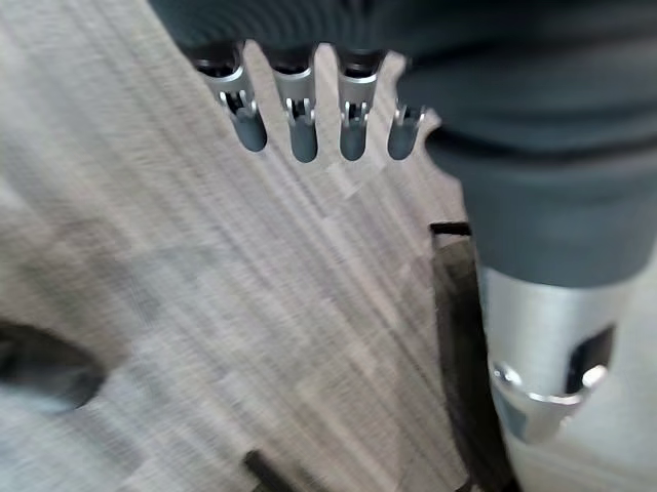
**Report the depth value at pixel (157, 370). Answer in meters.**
0.410 meters

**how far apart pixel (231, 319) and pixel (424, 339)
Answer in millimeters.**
419 millimeters

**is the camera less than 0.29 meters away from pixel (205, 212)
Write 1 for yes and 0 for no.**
0

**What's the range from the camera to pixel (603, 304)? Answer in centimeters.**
7.6 centimeters

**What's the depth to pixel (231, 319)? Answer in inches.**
18.2 inches

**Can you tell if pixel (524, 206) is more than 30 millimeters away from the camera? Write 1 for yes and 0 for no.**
1

